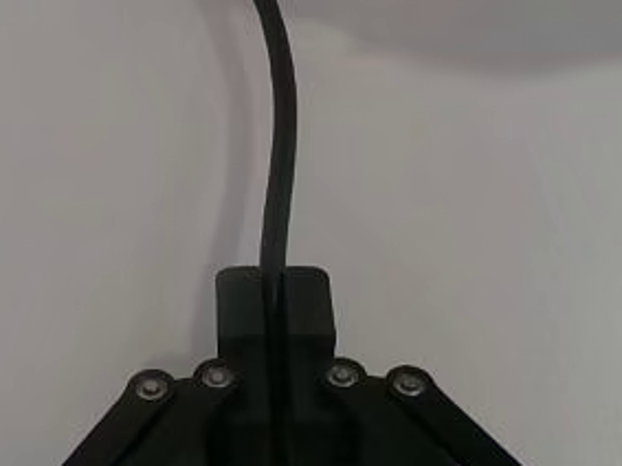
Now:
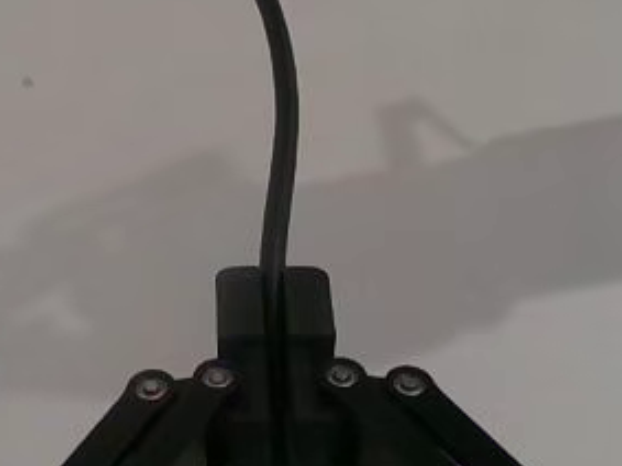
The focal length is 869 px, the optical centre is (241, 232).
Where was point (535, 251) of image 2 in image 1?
[581, 22]
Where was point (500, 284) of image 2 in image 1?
[533, 60]
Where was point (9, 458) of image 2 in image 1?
out of view
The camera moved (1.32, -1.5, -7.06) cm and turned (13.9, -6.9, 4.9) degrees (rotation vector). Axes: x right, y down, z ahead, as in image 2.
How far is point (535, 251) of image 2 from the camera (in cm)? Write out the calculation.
Match in image 1: (581, 22)
Lens distortion: small
With the camera's turn undone = (581, 22) rotated by (-13.9, 6.9, -4.9) degrees = (684, 198)
Parallax in x = 684 − 535 = 149 px
Pixels from centre = 684 − 241 = 443 px
Depth = (focal length × move right − pixels from centre × move ahead) / parallax = (869 × 1.32 − 443 × (-7.06)) / 149 = (1147.08 − (-3127.58)) / 149 = 4274.66 / 149 = 28.7 cm
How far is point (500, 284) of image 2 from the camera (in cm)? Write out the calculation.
Match in image 1: (533, 60)
Lens distortion: small
With the camera's turn undone = (533, 60) rotated by (-13.9, 6.9, -4.9) degrees = (640, 241)
Parallax in x = 640 − 500 = 140 px
Pixels from centre = 640 − 241 = 399 px
Depth = (focal length × move right − pixels from centre × move ahead) / parallax = (869 × 1.32 − 399 × (-7.06)) / 140 = (1147.08 − (-2816.94)) / 140 = 3964.02 / 140 = 28.3 cm
